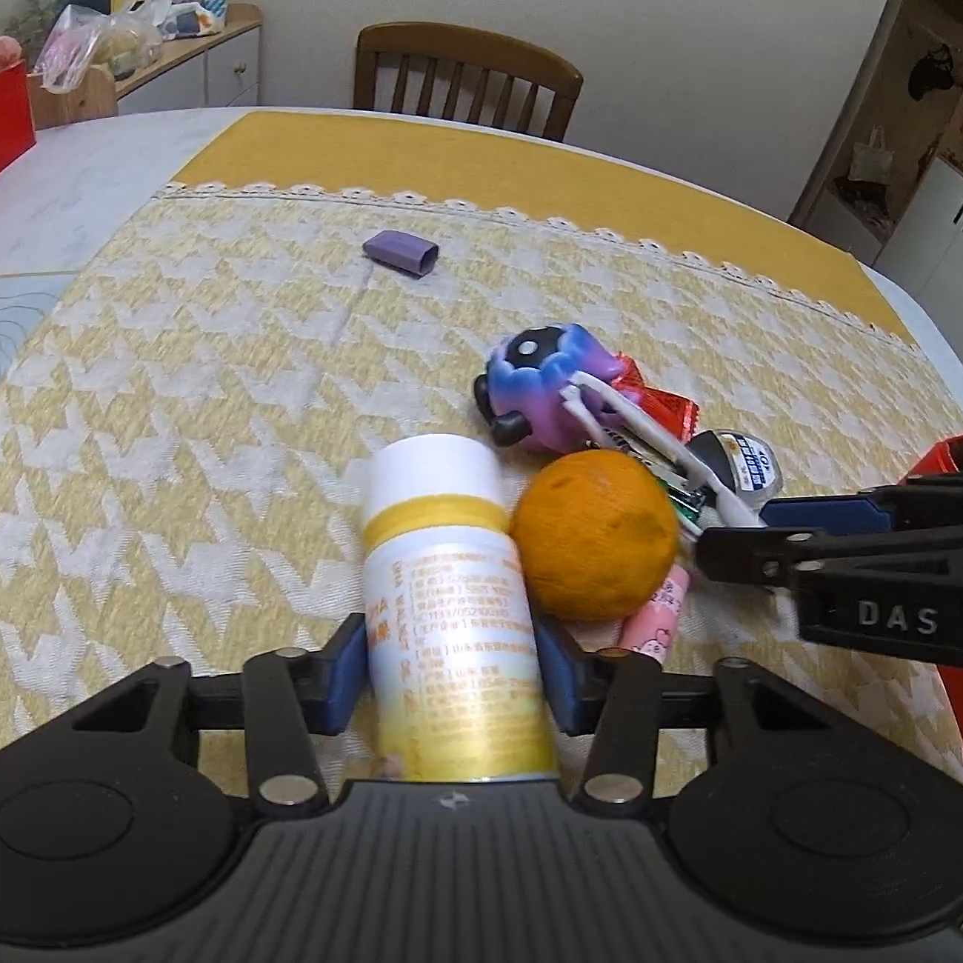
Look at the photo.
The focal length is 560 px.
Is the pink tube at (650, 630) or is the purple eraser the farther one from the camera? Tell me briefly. The more distant is the purple eraser.
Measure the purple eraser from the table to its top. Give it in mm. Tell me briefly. Its top is 16 mm up.
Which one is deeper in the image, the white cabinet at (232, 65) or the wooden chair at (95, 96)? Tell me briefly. My answer is the white cabinet.
